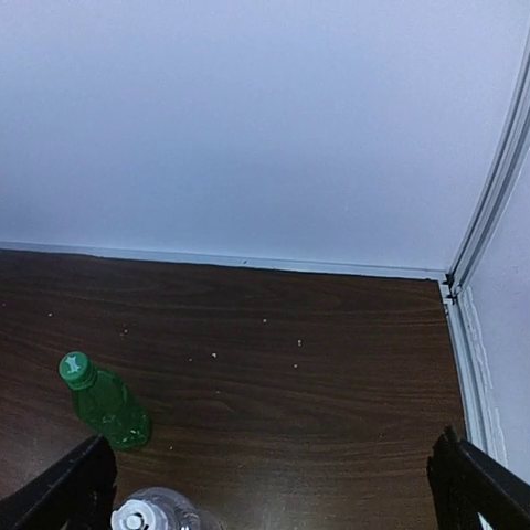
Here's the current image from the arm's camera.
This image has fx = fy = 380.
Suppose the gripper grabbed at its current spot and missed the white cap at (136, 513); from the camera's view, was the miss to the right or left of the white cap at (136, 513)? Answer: right
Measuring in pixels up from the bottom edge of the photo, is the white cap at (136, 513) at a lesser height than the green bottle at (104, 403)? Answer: yes
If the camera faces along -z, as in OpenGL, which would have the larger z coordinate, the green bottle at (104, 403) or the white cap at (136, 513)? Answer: the white cap
